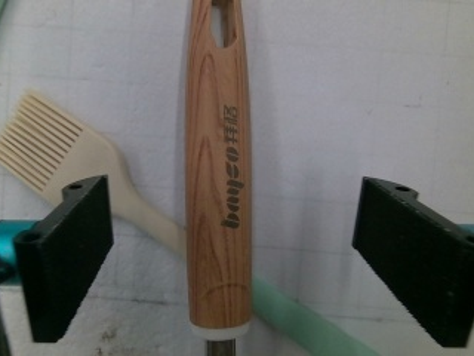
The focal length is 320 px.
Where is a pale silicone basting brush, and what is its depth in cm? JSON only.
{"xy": [54, 152], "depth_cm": 12.2}
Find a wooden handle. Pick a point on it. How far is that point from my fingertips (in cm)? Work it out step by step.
Where the fingertips would meet: pixel (229, 198), depth ≈ 11.4 cm
Wooden handle: pixel (218, 95), depth ≈ 10.3 cm
Forward = object depth - fingertip depth = 10.3 - 11.4 = -1.1 cm
Right of the fingertips ≈ -0.4 cm
Down from the fingertips ≈ -3.4 cm
Straight-line distance = √(forward² + right² + down²) = √((-1.1)² + (-0.4)² + (-3.4)²) = 3.6 cm
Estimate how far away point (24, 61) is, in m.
0.125
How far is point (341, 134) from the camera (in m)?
0.122
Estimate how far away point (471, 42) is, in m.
0.120
